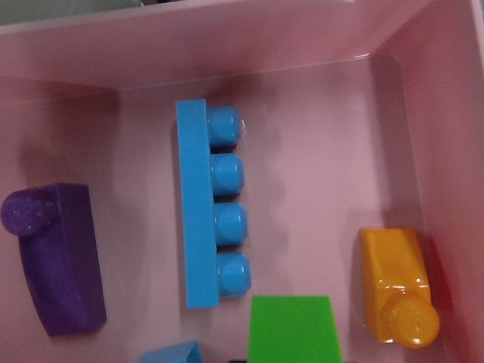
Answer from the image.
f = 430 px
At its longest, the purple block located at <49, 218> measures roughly 94 mm.
